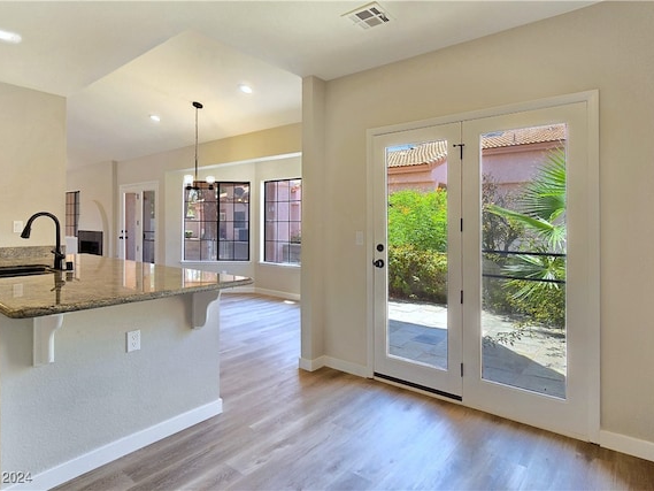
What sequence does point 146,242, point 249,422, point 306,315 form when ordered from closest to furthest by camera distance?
point 249,422
point 306,315
point 146,242

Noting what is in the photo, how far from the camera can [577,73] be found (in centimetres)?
227

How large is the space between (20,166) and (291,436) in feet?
11.8

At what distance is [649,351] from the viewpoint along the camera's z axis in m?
2.08

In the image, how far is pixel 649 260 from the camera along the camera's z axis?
2079 mm

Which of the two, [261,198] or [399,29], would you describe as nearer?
[399,29]

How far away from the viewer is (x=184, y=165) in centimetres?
712

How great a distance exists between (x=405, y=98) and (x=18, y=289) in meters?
2.70

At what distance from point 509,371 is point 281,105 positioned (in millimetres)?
4059

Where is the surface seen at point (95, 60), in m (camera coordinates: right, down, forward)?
(-1.82, -1.46, 3.09)

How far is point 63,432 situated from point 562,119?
321 cm

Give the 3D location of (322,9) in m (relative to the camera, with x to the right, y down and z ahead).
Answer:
(-0.03, -1.41, 2.33)

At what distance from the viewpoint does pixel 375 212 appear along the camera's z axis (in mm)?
3163

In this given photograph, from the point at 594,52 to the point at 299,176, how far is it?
190 inches

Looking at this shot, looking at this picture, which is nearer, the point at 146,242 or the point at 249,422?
the point at 249,422

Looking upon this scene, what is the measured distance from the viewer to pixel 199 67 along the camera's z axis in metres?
4.33

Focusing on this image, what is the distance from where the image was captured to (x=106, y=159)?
337 inches

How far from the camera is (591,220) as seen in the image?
222 cm

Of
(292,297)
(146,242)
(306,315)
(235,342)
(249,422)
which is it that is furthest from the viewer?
(146,242)

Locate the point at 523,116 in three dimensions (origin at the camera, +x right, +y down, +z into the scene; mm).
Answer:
(1252, -819, 2444)

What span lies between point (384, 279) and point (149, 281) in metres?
1.76

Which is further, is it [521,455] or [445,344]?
[445,344]

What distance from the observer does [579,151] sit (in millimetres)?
2260
